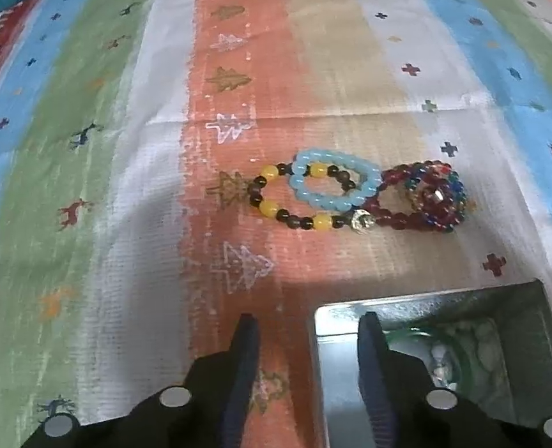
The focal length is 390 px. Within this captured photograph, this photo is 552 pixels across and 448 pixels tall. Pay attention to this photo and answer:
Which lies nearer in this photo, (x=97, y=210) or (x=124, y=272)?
(x=124, y=272)

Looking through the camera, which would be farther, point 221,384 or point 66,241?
point 66,241

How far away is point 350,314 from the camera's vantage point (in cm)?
20.2

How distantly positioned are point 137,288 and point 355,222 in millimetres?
166

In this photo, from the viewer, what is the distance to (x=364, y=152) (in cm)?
32.7

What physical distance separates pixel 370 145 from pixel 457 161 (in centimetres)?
8.1

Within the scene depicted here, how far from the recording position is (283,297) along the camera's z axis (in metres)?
0.259

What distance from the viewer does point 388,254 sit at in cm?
27.8

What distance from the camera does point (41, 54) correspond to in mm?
423

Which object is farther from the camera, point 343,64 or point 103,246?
point 343,64

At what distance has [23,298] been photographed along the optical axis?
0.845 ft

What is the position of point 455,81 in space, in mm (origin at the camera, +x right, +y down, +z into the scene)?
(192, -157, 375)

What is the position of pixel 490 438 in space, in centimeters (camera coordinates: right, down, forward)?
(4.2, 4.3, 6.1)

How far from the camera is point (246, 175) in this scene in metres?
0.312

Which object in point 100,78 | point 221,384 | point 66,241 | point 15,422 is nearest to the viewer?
point 221,384

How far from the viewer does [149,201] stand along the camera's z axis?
29.9cm

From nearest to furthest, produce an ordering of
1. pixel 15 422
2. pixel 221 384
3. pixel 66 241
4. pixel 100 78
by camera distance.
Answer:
pixel 221 384 → pixel 15 422 → pixel 66 241 → pixel 100 78

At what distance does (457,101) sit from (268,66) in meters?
0.198

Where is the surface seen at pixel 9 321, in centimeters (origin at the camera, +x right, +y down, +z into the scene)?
(-20.8, 7.3, 24.7)

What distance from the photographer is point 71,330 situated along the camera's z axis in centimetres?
24.5

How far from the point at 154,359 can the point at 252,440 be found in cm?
8.0

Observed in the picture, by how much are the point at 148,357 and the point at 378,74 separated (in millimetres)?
339

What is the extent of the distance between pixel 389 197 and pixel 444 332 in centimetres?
11.7
